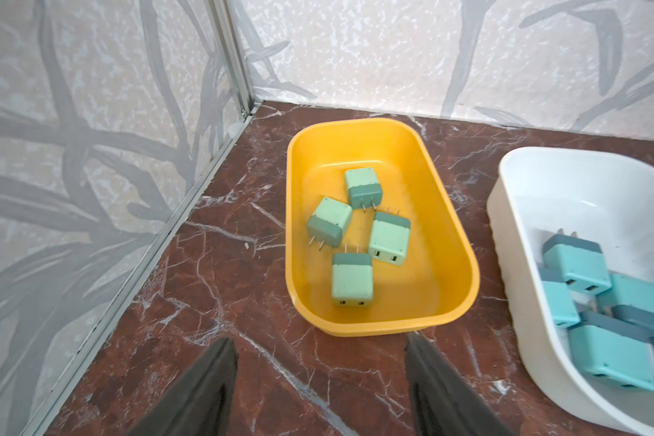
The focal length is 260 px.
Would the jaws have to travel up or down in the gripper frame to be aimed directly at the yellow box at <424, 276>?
Move the gripper down.
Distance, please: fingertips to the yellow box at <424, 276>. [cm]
21.6 cm from the fingertips.
